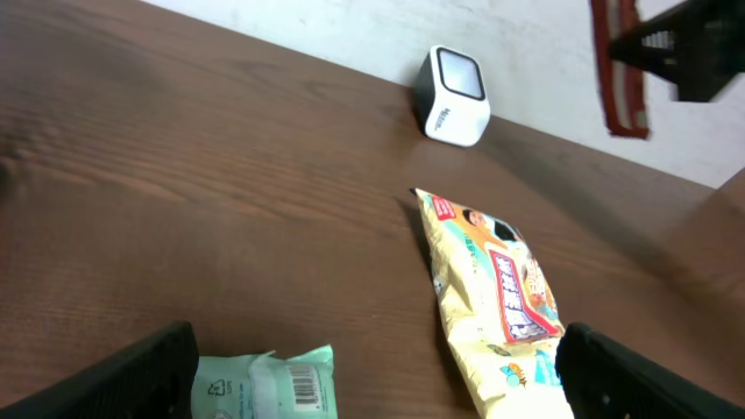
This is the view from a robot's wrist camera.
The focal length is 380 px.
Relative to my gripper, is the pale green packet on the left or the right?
left
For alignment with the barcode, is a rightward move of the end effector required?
no
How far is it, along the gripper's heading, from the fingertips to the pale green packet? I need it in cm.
approx. 6 cm
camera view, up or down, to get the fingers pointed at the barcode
down
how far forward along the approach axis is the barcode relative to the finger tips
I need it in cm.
approx. 8 cm
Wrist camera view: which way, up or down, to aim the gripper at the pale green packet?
down
